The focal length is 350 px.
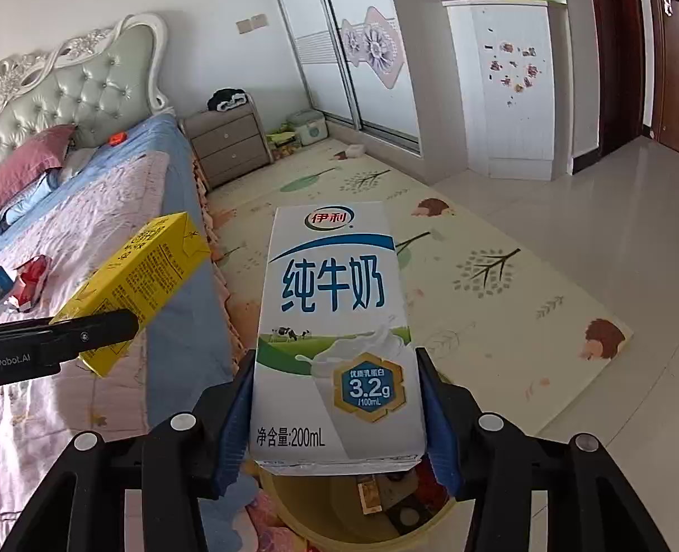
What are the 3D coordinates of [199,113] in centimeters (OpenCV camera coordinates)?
(-82.0, -95.2, 174.1)

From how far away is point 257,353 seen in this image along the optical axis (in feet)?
0.350

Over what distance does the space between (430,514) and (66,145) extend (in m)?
2.205

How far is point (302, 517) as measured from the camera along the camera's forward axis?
1.213 ft

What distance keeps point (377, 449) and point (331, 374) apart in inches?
1.05

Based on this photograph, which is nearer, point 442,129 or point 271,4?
point 442,129

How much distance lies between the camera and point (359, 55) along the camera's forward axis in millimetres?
1348

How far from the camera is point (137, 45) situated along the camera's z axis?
4.609ft

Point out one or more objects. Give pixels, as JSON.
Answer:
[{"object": "yellow bin", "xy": [335, 539]}]

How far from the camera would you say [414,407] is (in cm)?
9.3

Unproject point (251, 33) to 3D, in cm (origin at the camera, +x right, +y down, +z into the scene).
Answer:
(-55.5, -154.7, 174.2)

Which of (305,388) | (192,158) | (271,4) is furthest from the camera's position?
(271,4)

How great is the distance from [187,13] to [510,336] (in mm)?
2328

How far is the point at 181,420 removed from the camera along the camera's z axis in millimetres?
74

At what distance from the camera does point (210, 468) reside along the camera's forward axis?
6.4 cm

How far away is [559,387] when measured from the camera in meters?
0.609

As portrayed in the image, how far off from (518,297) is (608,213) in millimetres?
622

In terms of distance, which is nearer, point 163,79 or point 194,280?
point 194,280
